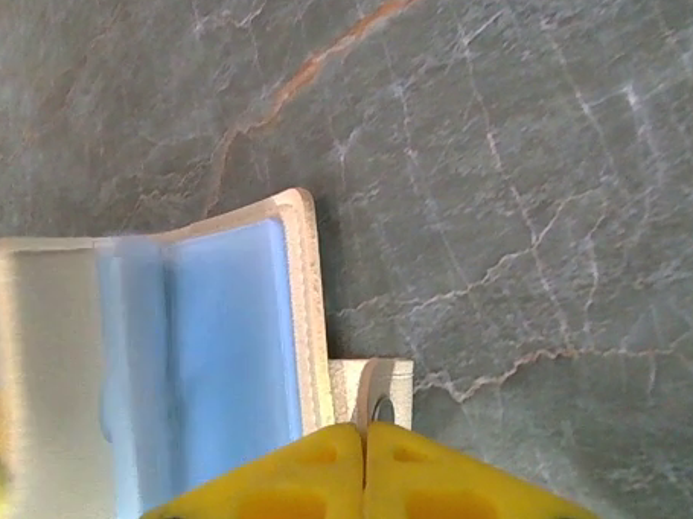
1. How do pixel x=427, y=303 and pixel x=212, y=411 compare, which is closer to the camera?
pixel x=427, y=303
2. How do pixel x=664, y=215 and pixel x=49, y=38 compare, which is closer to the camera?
pixel x=664, y=215
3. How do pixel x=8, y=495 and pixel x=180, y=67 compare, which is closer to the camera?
pixel x=8, y=495
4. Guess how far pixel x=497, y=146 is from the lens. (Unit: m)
0.113
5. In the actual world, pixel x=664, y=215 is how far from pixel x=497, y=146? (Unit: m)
0.033
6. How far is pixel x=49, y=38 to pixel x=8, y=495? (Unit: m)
0.218
